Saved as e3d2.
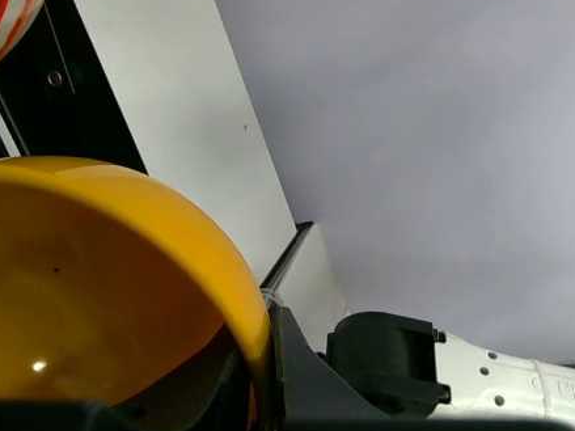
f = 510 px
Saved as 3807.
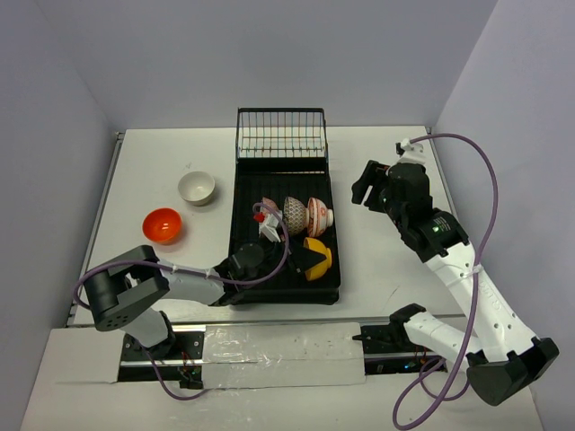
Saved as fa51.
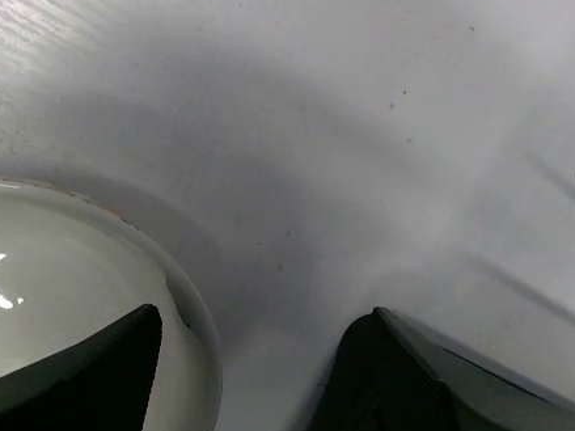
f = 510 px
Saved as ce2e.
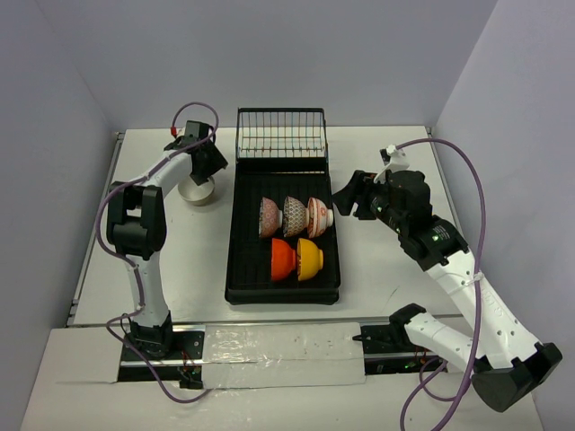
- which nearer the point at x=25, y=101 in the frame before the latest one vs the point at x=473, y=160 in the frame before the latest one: the point at x=25, y=101 in the frame before the latest one
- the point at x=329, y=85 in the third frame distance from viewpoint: 193 mm
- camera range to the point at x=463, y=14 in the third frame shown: 204 mm
